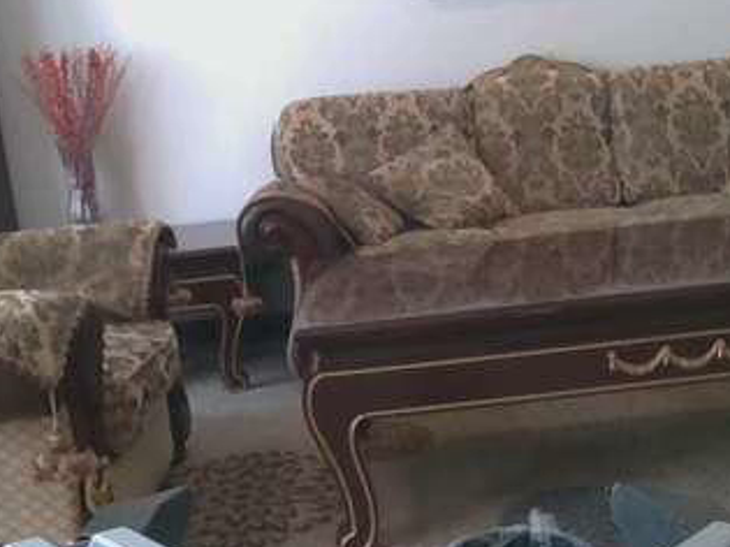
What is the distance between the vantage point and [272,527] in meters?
2.073

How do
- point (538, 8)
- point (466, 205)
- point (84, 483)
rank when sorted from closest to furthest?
point (84, 483) → point (466, 205) → point (538, 8)

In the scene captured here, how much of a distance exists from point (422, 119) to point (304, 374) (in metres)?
1.880

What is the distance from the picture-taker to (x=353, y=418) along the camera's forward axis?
6.009ft

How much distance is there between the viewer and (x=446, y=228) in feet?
10.575

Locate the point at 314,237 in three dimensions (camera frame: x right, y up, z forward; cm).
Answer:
(-16.3, 11.3, 293.6)

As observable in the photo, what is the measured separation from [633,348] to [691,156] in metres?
1.890

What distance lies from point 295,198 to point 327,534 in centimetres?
123.9

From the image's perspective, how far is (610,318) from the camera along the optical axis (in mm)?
1804

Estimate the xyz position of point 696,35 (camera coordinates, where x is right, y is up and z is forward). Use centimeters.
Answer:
(135.6, 97.0, 376.1)

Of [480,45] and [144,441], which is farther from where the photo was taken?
[480,45]

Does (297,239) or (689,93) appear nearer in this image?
(297,239)

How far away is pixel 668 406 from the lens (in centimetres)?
254.7

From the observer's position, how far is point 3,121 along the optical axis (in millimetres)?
3750

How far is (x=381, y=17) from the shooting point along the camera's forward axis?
372.2 cm

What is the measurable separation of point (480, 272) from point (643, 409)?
0.762m

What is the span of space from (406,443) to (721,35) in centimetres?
233.6

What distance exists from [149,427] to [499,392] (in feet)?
2.867

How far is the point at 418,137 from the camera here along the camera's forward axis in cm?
347.3

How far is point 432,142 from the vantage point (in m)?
3.437

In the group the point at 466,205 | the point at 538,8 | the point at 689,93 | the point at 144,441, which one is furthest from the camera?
the point at 538,8

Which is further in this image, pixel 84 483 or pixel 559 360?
pixel 559 360

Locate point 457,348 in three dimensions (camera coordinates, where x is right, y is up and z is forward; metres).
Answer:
(0.183, -0.150, 1.808)
